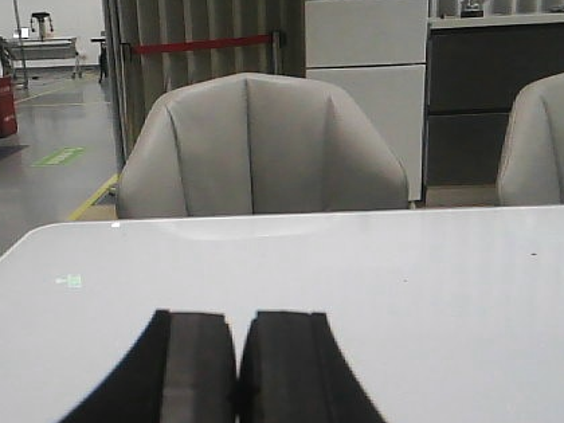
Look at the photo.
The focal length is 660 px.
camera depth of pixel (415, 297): 65 cm
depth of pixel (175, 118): 115 cm
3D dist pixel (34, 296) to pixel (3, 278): 7 cm
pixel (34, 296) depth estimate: 67 cm
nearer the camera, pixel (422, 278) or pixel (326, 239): pixel (422, 278)
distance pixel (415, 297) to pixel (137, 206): 56 cm
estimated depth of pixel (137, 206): 106 cm
